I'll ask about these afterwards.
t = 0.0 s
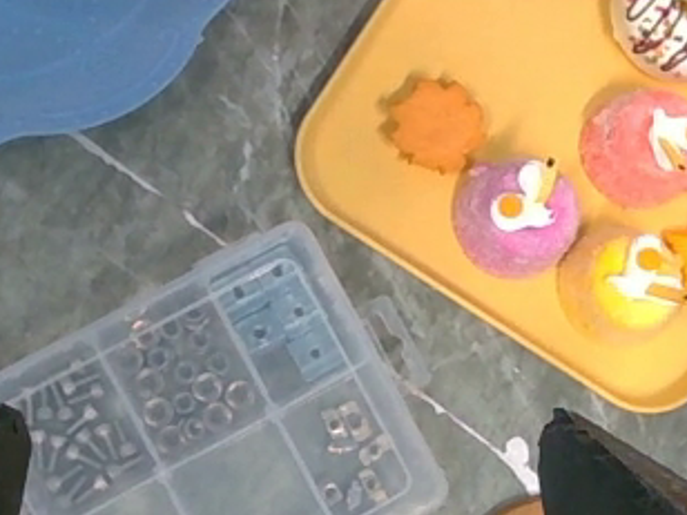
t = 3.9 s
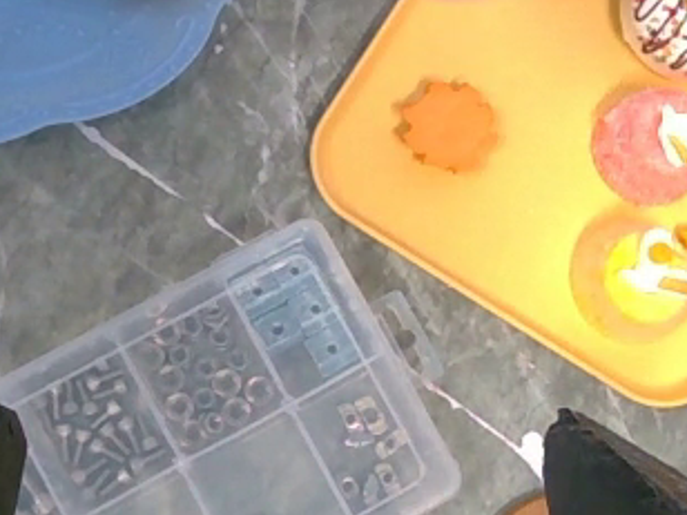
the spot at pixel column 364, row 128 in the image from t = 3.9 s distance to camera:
463 mm.
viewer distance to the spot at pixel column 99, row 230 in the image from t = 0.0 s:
431 mm.
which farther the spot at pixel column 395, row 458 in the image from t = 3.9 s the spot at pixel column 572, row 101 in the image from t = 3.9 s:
The spot at pixel column 572, row 101 in the image from t = 3.9 s.
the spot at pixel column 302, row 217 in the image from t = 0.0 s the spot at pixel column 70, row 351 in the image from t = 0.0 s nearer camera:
The spot at pixel column 70, row 351 in the image from t = 0.0 s.
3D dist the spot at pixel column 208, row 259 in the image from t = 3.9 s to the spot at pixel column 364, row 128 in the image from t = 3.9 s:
97 mm.
